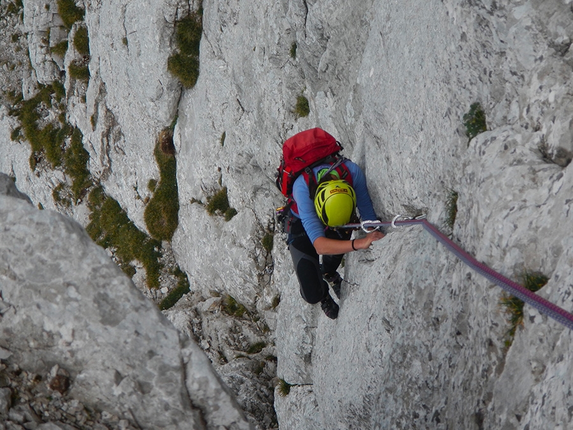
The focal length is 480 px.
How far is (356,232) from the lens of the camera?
9719 mm

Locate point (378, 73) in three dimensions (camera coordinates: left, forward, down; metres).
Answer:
(-1.67, 8.70, -2.57)

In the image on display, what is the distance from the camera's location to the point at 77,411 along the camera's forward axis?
14.2 ft

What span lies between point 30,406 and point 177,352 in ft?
4.31

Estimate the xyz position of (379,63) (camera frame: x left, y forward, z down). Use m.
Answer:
(-1.69, 8.66, -2.74)

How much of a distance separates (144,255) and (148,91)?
8075mm

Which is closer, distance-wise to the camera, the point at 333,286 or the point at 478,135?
the point at 478,135

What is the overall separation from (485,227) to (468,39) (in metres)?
2.57

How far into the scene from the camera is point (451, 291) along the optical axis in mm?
6078

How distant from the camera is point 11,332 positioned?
445 centimetres

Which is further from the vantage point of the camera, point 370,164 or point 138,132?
point 138,132

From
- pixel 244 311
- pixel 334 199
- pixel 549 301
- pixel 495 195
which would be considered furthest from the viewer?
pixel 244 311

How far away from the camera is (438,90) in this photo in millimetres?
6844

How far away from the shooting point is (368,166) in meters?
9.18

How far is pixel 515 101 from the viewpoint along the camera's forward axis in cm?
573

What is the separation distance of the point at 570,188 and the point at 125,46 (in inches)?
845

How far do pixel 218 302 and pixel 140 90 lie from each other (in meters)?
10.2

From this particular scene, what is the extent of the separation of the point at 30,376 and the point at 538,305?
455 centimetres

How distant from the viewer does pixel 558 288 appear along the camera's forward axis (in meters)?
4.31

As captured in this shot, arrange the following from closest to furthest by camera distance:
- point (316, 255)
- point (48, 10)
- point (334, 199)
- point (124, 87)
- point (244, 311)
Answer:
point (334, 199) → point (316, 255) → point (244, 311) → point (124, 87) → point (48, 10)

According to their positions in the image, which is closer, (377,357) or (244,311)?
(377,357)

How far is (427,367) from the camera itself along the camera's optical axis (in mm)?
6312

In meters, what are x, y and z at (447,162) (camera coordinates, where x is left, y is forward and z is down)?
(-2.24, 6.68, -0.74)
